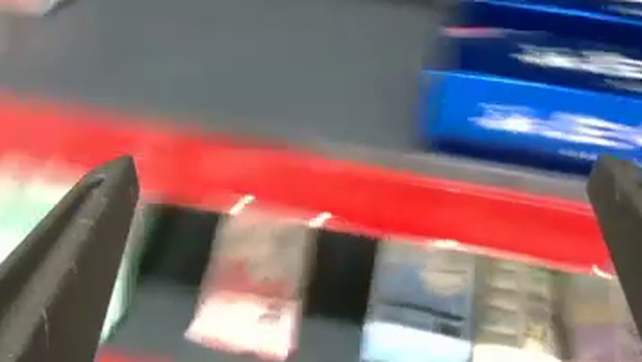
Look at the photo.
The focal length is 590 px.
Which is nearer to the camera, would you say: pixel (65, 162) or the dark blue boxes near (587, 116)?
the dark blue boxes near (587, 116)
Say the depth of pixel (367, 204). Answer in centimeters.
31 centimeters
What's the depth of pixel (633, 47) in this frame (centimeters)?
29 centimeters
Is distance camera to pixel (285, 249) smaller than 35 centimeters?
no
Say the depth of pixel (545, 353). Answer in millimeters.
652 millimeters
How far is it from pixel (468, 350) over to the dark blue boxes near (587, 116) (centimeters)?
44 centimeters
